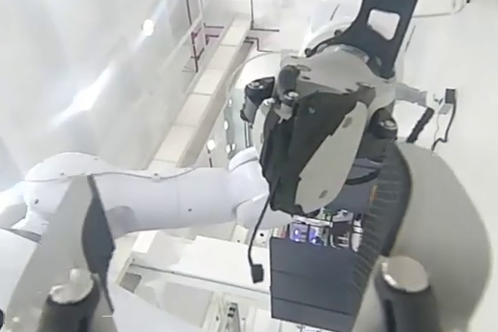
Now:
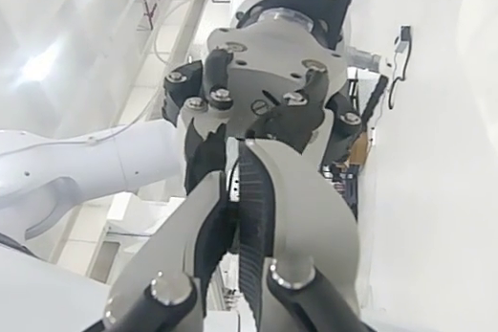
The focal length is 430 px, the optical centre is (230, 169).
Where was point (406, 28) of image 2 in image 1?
[451, 90]
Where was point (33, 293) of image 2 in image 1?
hidden
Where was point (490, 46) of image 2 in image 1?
out of view
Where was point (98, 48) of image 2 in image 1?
[144, 84]
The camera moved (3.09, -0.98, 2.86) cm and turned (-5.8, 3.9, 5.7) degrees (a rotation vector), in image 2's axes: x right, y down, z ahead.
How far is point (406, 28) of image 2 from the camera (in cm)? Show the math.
Same point in image 1: (451, 90)
Lens distortion: small
With the camera's turn undone = (451, 90) rotated by (5.8, -3.9, -5.7) degrees = (410, 27)
Shift in x = 410 - 406 = 4 px, too small to triangulate
Depth: about 347.2 cm
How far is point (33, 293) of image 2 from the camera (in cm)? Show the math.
Same point in image 1: hidden, so can't triangulate
Depth: about 39.8 cm
